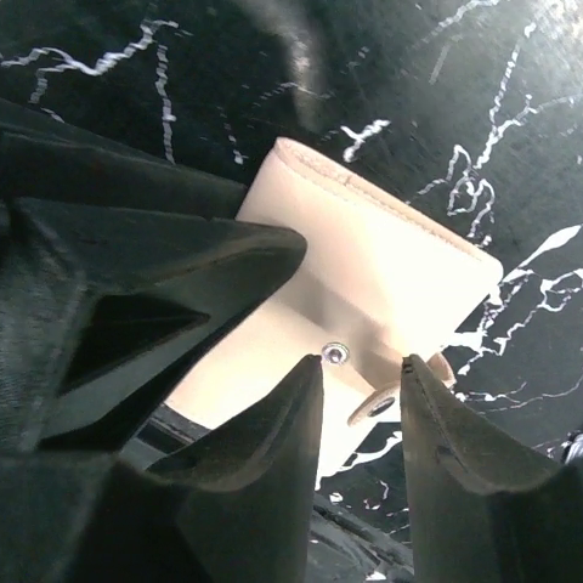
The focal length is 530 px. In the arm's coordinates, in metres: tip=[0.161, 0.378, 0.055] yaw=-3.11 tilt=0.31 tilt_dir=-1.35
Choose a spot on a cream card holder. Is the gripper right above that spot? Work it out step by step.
Cream card holder: pixel (392, 279)
Spot straight below the gripper: (363, 326)
Offset right in the image ≈ 0.009 m
Offset up in the image ≈ 0.017 m
Image right, in the arm's axes = (cos(yaw), sin(yaw)) = (cos(-3.11), sin(-3.11)) = (-1.000, -0.032)
Image up, in the arm's axes = (-sin(yaw), cos(yaw)) = (0.032, -1.000)
Move = offset right × image right + offset up × image up = 0.009 × (-1.000, -0.032) + 0.017 × (0.032, -1.000) = (-0.008, -0.017) m
New position = tip + move = (0.161, 0.378) + (-0.008, -0.017) = (0.153, 0.361) m
Length of the move = √((-0.008)² + (-0.017)²) = 0.019 m
Lined up (within 0.02 m)? 0.019 < 0.02, so yes
